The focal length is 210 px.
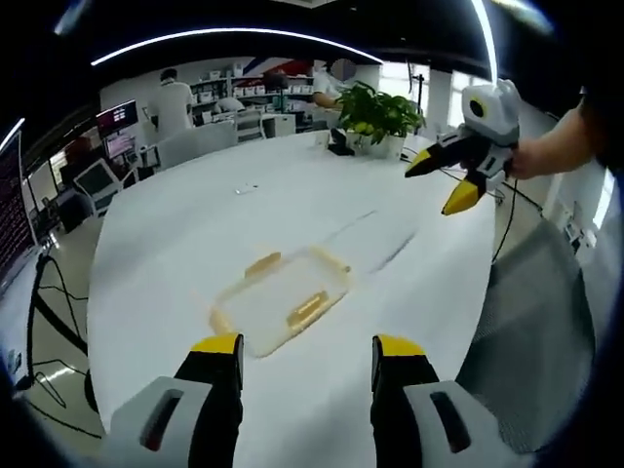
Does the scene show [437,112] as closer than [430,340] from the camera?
No

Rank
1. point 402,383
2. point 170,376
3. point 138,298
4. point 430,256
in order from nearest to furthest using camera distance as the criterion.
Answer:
point 402,383, point 170,376, point 138,298, point 430,256

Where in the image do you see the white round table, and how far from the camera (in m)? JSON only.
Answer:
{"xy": [195, 234], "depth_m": 0.381}

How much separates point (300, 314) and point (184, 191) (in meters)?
0.563

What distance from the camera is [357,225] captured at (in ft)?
1.309

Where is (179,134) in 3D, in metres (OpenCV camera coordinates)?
(-0.670, -0.563, 0.816)

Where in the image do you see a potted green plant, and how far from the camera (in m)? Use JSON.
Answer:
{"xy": [380, 115], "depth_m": 0.672}

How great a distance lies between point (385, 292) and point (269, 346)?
0.567ft

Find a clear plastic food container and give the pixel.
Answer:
[281,300]

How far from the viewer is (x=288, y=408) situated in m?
0.159

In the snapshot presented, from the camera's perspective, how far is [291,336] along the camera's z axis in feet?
0.741

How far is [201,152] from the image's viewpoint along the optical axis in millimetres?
924

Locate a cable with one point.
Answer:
(510, 213)

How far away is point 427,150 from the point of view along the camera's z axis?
22.3 centimetres

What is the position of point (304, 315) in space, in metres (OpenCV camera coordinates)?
(-0.004, 0.084, 0.225)

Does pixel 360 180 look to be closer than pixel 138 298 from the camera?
No

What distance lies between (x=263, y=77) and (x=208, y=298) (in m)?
4.847

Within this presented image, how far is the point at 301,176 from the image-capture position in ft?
1.955

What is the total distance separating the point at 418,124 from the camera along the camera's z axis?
25.97 inches

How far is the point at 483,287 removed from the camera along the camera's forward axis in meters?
0.264

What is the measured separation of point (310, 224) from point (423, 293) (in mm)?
242
